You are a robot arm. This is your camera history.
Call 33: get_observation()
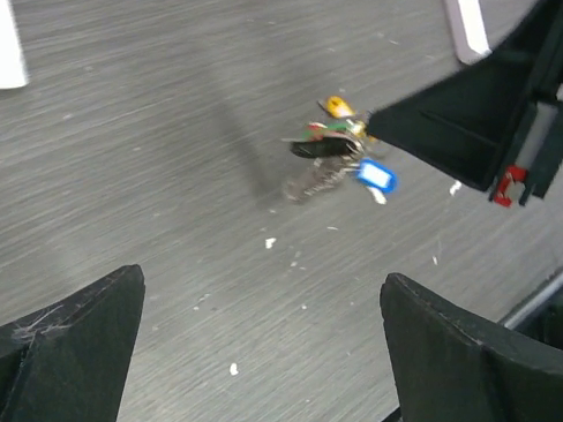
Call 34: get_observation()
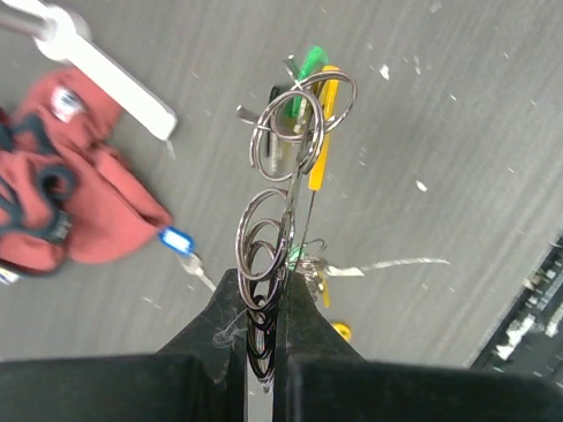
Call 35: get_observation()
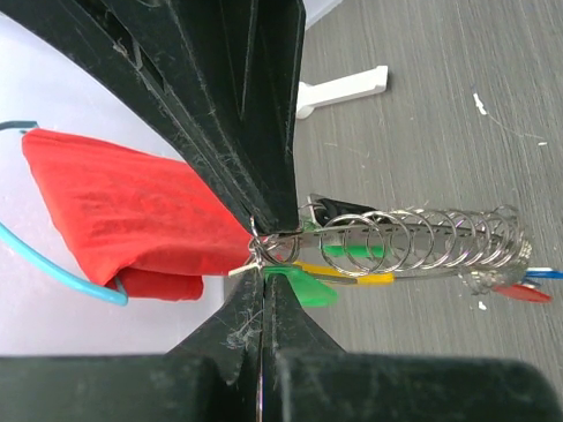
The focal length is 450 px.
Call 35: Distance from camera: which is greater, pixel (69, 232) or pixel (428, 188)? pixel (428, 188)
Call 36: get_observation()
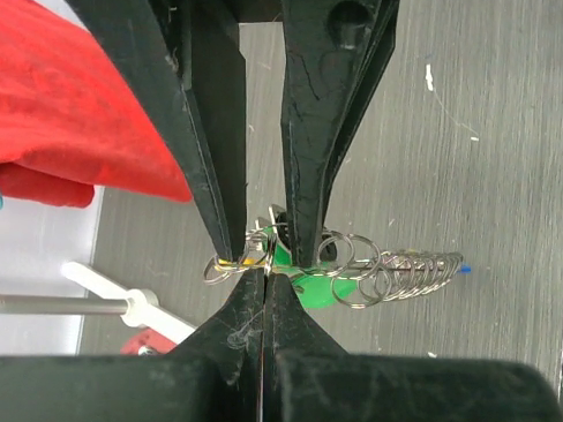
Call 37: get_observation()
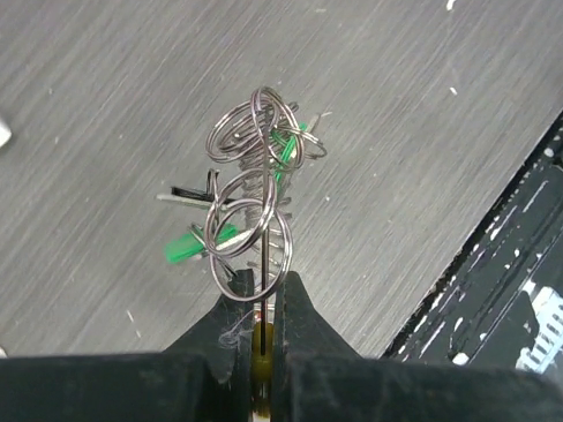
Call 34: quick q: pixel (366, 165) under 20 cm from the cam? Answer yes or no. No
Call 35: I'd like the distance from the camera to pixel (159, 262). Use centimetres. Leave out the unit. 43.8
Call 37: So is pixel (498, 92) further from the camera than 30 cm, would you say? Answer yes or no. Yes
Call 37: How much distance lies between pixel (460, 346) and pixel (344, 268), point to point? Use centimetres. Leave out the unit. 13.3
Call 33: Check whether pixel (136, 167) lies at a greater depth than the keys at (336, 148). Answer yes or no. Yes
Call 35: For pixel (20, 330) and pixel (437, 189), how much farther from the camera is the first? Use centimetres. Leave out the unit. 9.9
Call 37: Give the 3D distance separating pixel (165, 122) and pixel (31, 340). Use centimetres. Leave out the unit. 21.7
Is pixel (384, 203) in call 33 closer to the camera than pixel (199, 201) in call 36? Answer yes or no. No
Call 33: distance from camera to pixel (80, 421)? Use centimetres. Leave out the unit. 9.7
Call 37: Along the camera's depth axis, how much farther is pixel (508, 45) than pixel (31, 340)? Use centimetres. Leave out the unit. 7.2
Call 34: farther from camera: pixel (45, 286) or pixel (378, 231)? pixel (45, 286)
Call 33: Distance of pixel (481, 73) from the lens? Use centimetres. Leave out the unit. 21.7
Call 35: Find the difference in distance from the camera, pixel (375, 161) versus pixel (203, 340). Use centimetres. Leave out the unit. 56.2
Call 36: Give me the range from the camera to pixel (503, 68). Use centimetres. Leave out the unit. 48.3
